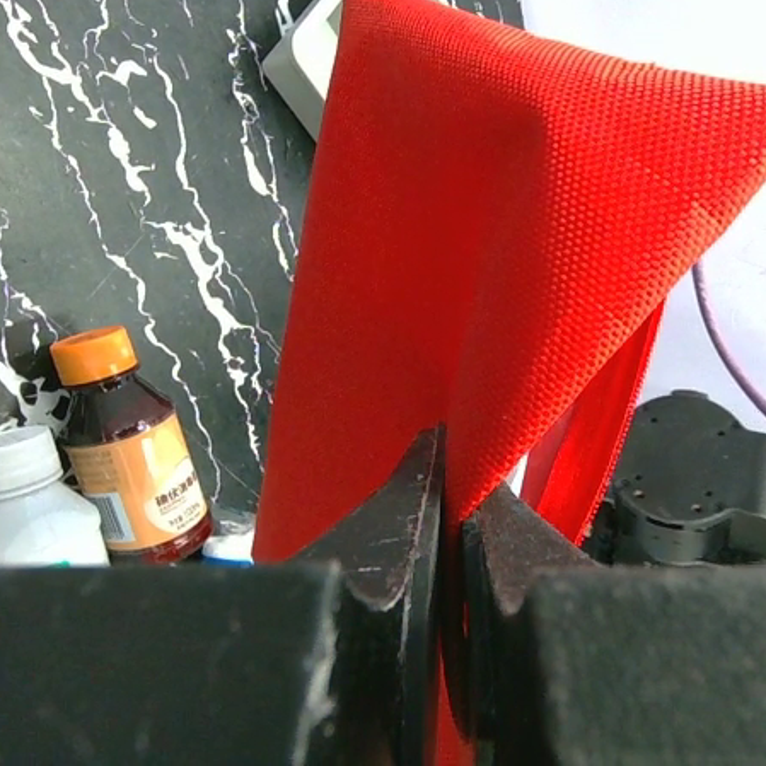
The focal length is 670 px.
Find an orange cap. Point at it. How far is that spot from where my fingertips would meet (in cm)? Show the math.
Where the fingertips would meet: pixel (452, 446), depth ≈ 14.9 cm
Orange cap: pixel (87, 357), depth ≈ 25.7 cm
Ahead = object depth - fingertip depth = 25.7 - 14.9 = 10.8 cm
Right of the fingertips ≈ -14.2 cm
Down from the fingertips ≈ -2.0 cm
Total distance = sqrt(ahead^2 + right^2 + down^2) = sqrt(10.8^2 + (-14.2)^2 + (-2.0)^2) = 18.0 cm
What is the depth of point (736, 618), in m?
0.03
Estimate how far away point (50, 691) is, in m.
0.03
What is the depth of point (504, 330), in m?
0.10
